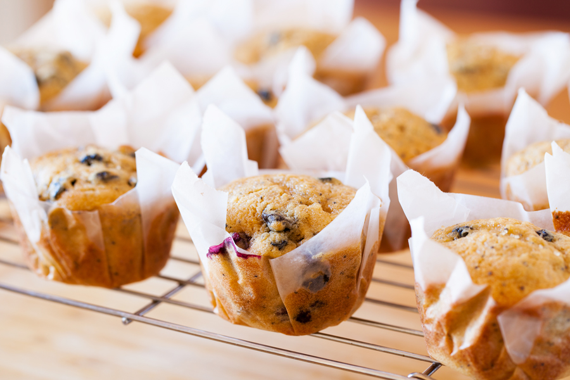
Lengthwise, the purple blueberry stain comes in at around 2.1 centimetres.
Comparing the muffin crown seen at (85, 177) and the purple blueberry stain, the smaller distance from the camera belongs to the purple blueberry stain.
